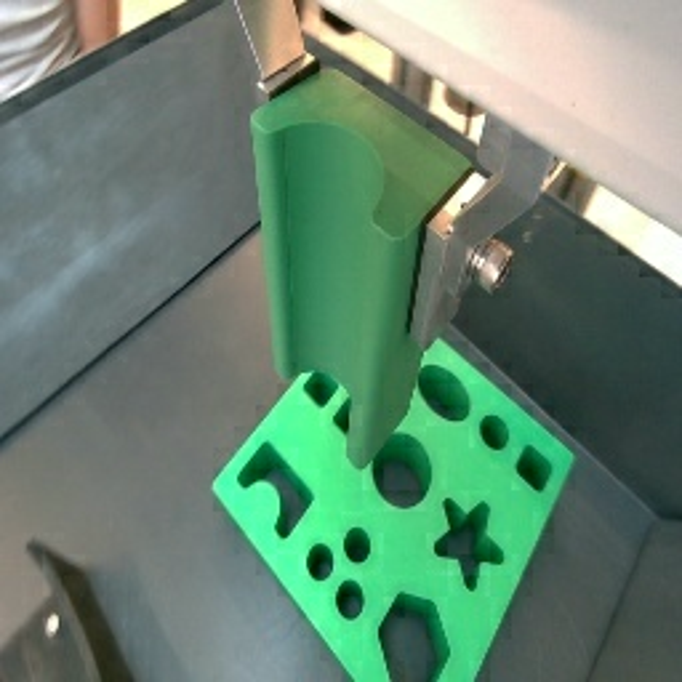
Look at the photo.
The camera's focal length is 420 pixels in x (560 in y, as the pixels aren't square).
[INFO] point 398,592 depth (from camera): 32 cm
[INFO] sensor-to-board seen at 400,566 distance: 33 cm
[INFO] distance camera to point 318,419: 39 cm
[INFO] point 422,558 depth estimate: 33 cm
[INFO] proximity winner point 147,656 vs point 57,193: point 147,656
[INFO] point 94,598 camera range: 37 cm
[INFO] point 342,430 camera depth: 41 cm
